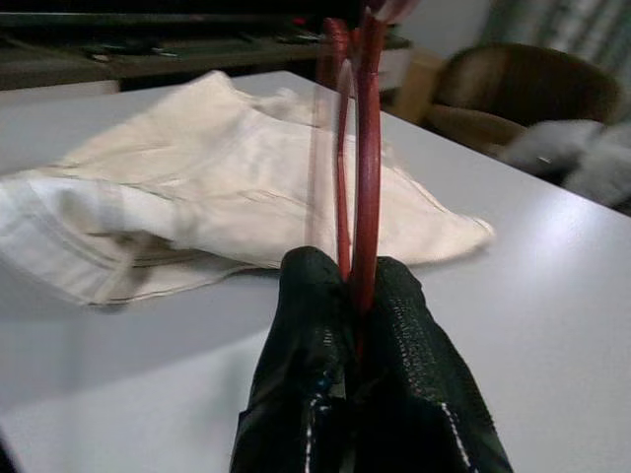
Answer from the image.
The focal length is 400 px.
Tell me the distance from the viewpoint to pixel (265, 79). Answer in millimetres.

Estimated at 819 mm.

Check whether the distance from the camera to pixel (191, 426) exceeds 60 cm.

No.

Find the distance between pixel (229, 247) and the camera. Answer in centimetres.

Maybe 29.6 cm.

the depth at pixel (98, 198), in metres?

It's roughly 0.237 m from the lens.

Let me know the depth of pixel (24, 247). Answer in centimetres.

The camera is 23.7 cm from pixel (24, 247).

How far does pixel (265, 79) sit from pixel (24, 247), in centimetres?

I get 67.0 cm.

